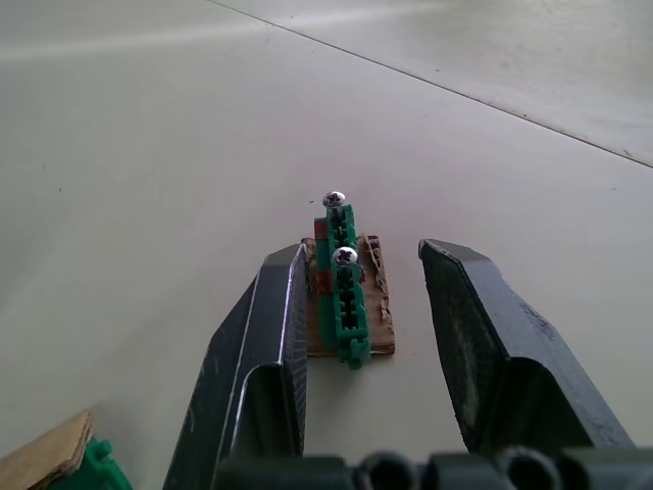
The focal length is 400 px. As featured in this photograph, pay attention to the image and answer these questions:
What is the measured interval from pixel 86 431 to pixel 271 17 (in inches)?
9.76

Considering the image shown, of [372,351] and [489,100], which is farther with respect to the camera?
[489,100]

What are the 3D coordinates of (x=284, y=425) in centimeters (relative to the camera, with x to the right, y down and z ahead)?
(-0.7, 3.0, 6.6)

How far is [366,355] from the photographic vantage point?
0.352 ft

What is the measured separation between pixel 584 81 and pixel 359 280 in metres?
0.191

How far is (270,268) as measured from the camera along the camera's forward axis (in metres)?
0.081

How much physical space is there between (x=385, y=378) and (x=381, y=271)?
0.035 metres

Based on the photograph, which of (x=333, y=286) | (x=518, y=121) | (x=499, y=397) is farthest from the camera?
(x=518, y=121)

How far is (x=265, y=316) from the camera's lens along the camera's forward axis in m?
0.069

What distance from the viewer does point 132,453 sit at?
0.111 metres

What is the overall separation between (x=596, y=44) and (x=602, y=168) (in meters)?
0.112

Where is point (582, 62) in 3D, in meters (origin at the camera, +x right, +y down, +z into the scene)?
(0.145, -0.102, 0.224)

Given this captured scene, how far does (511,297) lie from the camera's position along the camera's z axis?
69 mm

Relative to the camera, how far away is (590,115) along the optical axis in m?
0.197

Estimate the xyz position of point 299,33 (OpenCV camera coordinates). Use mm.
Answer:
(-17, -128, 244)

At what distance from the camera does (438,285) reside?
0.088m

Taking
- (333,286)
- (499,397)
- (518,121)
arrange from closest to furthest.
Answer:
(499,397), (333,286), (518,121)

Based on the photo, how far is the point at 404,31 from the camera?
0.803 feet

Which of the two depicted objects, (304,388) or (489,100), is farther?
(489,100)

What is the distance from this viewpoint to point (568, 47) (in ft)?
0.768

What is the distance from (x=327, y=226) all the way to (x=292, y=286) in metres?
0.053

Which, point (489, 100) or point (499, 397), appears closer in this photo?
point (499, 397)

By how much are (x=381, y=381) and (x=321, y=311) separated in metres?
0.027
